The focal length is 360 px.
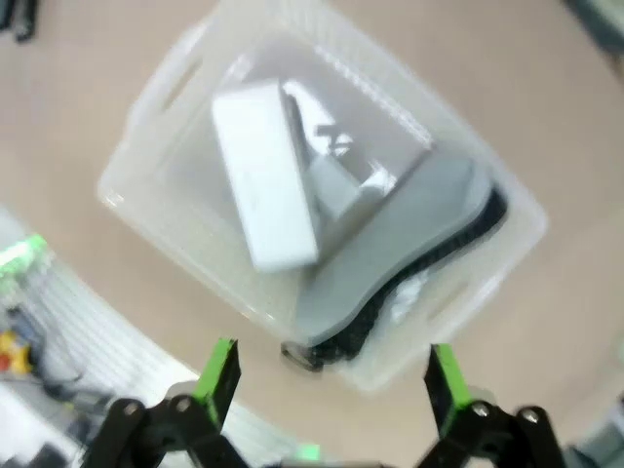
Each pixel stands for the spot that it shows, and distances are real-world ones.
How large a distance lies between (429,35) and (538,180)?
157mm

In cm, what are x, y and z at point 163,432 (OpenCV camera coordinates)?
(-3.9, 5.2, 8.4)

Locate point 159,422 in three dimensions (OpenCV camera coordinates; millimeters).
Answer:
(-40, 49, 84)

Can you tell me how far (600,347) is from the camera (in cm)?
30.1

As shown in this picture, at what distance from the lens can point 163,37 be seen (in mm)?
279

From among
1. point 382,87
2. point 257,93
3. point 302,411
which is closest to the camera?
point 257,93

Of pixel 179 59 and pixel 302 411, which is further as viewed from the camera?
pixel 302 411

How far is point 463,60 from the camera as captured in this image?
0.247 m

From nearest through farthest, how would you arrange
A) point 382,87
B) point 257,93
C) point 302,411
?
point 257,93 → point 382,87 → point 302,411

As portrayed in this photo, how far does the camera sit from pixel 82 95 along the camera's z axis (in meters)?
0.311

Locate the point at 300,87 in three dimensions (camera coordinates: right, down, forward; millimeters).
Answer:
(-4, -132, 278)

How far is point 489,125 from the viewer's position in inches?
10.19

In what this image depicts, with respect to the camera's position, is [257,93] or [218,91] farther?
[218,91]

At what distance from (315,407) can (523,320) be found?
25.2 cm

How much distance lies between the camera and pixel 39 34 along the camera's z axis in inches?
11.47

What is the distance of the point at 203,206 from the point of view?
331 mm

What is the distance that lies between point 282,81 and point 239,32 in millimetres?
61

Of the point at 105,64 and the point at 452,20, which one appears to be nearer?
the point at 452,20

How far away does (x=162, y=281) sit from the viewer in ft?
1.213

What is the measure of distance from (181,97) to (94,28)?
148 millimetres

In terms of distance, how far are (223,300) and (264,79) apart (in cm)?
22.2

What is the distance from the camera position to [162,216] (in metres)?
0.343

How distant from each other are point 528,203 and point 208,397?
0.300 metres
